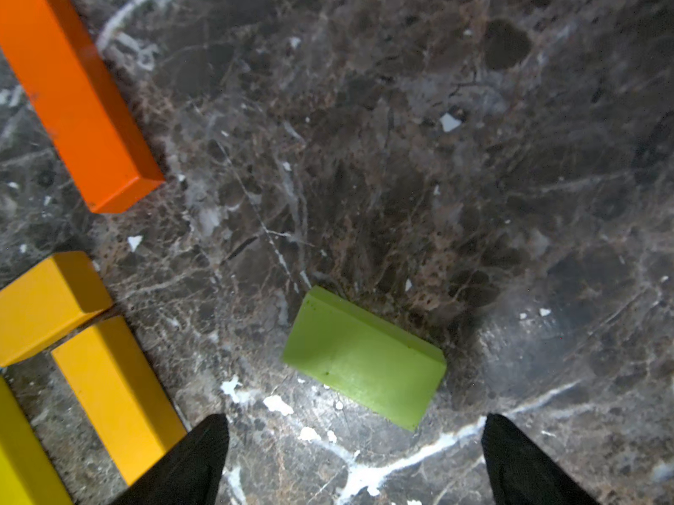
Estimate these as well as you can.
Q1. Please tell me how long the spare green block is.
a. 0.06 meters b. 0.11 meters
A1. a

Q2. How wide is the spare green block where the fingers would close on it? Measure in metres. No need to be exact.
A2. 0.03 meters

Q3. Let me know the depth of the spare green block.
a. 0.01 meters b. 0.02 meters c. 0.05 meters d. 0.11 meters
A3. d

